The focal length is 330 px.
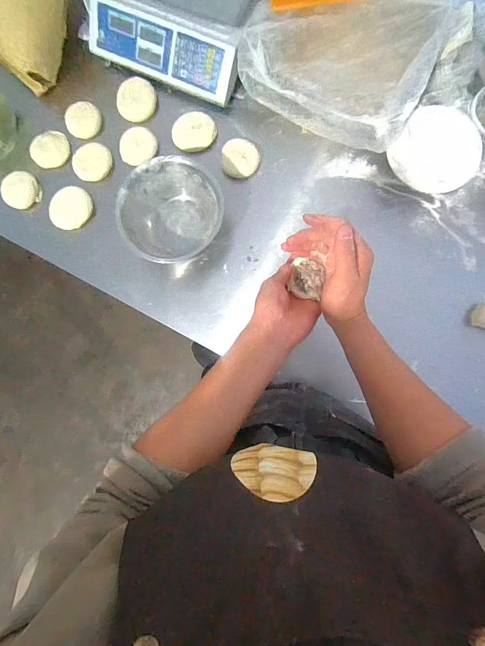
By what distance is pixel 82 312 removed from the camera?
1652 mm

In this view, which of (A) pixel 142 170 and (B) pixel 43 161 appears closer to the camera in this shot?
(A) pixel 142 170

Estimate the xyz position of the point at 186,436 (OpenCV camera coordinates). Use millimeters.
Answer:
(-62, 126, 371)

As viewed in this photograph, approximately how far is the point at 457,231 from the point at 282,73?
18.17 inches

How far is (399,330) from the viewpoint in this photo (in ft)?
2.31

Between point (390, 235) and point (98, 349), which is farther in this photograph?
point (98, 349)

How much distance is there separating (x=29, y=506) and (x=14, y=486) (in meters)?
0.13

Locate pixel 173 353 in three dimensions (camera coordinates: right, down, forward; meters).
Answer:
(-0.325, 0.145, 1.564)

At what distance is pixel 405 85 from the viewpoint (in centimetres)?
59.4

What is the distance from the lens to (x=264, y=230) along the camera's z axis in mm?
702

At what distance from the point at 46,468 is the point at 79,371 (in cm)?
47.3

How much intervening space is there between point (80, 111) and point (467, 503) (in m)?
0.94

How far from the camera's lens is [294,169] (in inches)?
27.96

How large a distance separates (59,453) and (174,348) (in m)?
0.75

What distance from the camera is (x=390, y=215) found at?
0.70 meters

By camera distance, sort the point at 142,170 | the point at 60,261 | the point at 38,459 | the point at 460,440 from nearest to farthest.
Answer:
the point at 460,440, the point at 142,170, the point at 60,261, the point at 38,459

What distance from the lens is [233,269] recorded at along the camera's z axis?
28.06 inches

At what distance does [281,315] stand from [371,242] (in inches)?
15.73

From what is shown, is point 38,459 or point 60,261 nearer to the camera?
point 60,261

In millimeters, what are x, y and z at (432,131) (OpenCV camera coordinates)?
(363, -366, 637)

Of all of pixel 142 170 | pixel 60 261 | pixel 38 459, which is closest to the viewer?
pixel 142 170

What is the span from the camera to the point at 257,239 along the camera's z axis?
2.308 feet

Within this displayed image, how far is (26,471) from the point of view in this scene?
1.61 m
